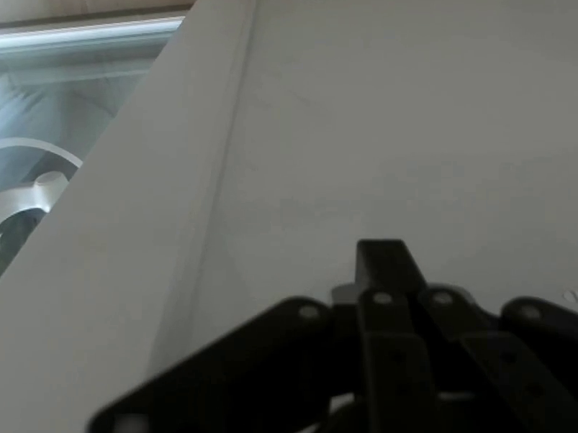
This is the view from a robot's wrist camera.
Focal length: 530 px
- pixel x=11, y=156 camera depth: 117.2 cm
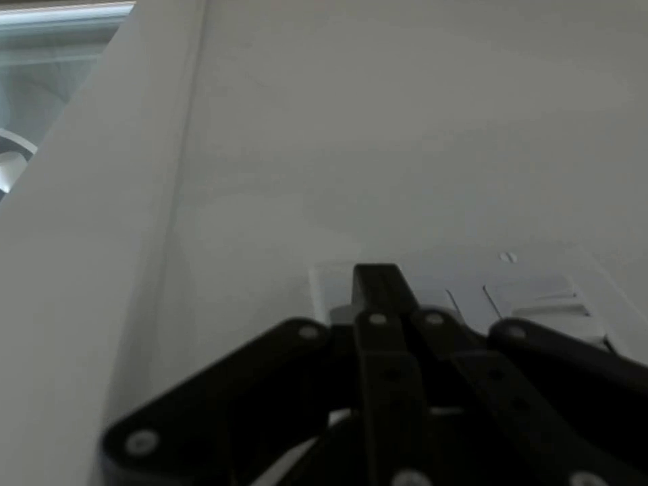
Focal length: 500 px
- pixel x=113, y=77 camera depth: 36.6 cm
